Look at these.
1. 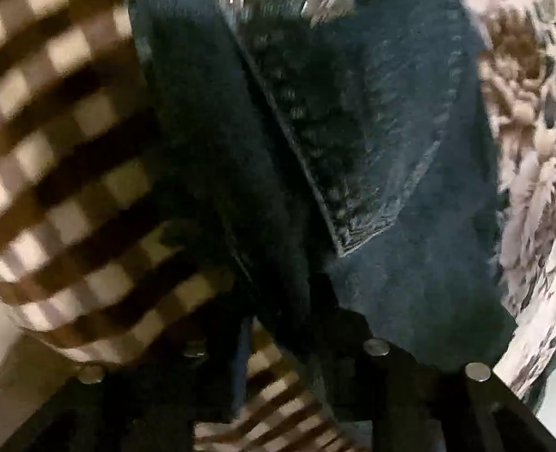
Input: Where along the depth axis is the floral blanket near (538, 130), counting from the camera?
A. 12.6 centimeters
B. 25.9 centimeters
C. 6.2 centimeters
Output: B.
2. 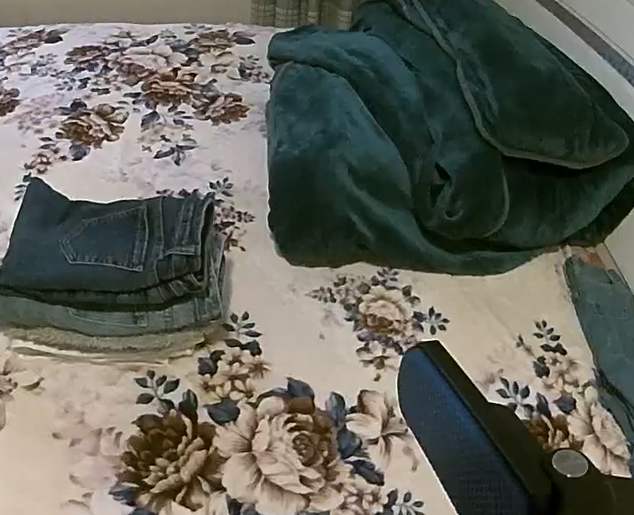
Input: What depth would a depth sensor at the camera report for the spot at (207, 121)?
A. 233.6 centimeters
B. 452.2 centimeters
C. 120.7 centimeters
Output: C.
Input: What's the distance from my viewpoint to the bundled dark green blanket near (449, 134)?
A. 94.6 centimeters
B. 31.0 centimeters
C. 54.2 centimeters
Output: A.
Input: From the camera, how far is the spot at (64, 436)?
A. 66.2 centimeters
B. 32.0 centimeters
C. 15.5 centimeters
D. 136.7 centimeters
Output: A.
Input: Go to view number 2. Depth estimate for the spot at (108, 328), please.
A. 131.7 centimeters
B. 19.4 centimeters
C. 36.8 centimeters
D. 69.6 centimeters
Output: D.
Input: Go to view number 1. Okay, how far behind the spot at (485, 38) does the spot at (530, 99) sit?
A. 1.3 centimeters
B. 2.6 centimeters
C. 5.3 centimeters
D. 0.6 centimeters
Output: C.
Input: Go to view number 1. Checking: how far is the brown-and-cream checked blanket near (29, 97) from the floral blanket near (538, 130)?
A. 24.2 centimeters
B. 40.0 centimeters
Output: B.
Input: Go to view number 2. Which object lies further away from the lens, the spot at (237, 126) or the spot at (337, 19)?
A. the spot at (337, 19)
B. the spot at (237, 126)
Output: A.
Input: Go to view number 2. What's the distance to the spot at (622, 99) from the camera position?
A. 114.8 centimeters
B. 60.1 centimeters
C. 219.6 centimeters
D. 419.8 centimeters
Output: A.
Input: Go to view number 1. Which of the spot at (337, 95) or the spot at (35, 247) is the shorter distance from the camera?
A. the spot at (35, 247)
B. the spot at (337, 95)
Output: A.
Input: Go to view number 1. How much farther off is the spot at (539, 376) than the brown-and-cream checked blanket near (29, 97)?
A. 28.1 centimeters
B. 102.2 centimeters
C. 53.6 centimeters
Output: C.
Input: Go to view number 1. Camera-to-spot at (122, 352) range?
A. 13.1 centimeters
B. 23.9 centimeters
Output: A.
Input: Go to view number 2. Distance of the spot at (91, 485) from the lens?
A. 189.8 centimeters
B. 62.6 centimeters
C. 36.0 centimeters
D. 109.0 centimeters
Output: B.
